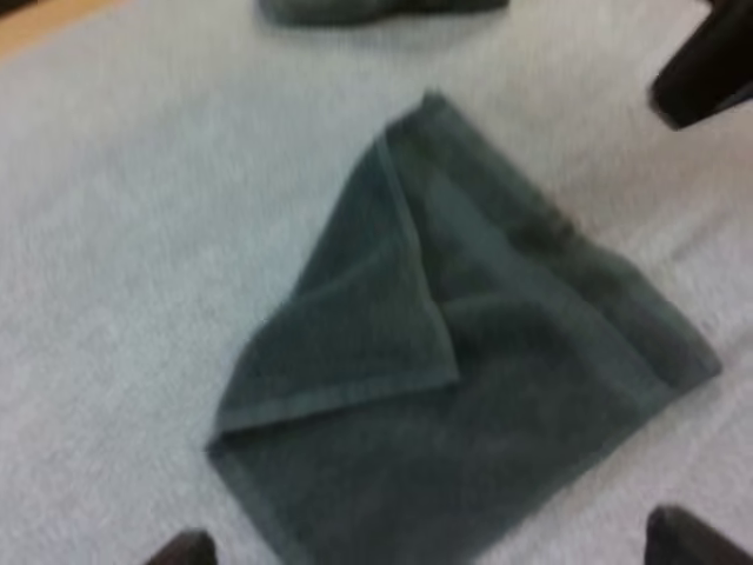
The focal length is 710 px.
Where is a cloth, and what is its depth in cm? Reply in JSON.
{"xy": [459, 353], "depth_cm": 42.7}
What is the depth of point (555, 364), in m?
0.428
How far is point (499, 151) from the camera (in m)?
0.522
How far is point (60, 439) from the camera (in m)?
0.411
